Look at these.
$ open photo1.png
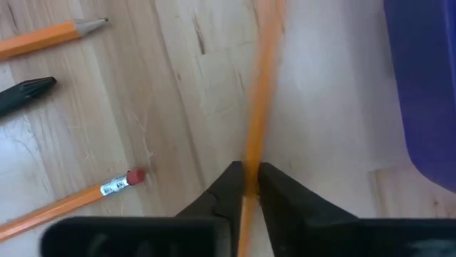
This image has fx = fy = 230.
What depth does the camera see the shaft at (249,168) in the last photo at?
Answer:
9.9 cm
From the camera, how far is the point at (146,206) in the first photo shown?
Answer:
10.5 cm
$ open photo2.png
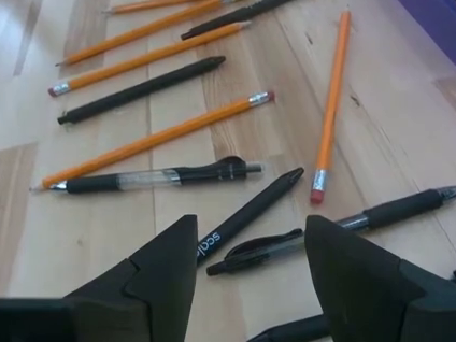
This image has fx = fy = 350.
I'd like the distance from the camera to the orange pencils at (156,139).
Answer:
24.6 cm
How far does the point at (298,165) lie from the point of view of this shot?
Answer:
21.7 cm
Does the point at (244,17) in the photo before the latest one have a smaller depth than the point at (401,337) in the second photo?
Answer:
no
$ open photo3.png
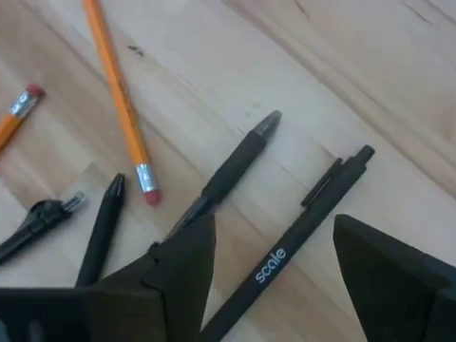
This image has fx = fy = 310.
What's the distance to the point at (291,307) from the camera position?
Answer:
14.3 cm
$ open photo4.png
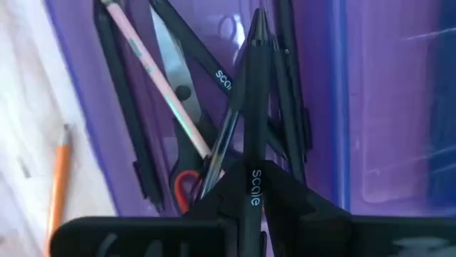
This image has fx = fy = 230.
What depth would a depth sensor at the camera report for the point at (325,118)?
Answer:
15.8 cm
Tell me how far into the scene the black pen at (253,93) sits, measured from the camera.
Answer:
9.3 cm
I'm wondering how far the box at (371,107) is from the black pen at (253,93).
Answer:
11.8 cm
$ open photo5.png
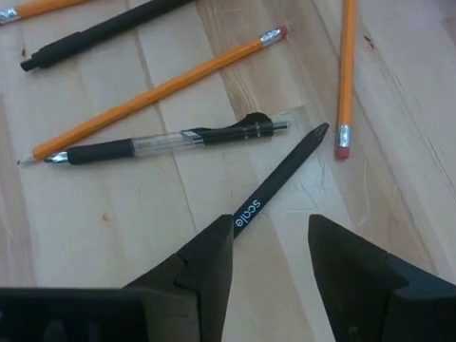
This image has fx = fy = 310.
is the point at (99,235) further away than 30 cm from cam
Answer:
no
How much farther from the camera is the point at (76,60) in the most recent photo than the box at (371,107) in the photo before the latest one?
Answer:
4.1 cm
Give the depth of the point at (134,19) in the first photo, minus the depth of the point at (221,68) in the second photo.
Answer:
-18.9 cm
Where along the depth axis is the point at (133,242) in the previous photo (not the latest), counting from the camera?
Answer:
3.6 cm
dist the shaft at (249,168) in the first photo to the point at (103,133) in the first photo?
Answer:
6.6 cm
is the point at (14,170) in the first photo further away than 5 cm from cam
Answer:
yes
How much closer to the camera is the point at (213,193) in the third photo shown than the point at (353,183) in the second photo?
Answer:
5.4 cm
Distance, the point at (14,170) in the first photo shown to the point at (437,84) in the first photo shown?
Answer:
18.0 cm
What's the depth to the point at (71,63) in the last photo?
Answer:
20.7 cm
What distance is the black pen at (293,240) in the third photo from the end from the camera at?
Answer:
14.1 cm
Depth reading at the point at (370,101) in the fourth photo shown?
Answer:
16.5 cm
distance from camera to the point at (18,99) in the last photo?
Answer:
20.3 cm
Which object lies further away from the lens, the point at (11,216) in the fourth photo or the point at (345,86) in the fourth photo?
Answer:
the point at (11,216) in the fourth photo
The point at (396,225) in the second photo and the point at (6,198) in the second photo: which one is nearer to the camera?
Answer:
the point at (396,225) in the second photo
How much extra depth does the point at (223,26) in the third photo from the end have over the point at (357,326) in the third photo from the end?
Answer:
3.0 cm
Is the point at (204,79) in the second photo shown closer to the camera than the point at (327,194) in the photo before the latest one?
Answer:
no
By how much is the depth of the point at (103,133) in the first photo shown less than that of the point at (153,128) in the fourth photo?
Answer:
5.7 cm
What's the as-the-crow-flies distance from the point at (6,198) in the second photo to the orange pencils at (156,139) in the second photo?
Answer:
11.6 cm
